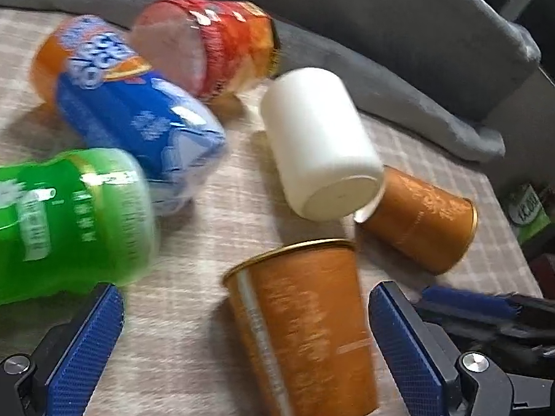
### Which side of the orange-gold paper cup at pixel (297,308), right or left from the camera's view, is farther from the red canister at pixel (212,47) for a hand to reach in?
Right

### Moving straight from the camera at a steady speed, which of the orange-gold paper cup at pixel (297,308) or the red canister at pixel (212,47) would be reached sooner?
The orange-gold paper cup

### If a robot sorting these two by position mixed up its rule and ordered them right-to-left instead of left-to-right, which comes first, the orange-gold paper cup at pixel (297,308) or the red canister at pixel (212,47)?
The orange-gold paper cup

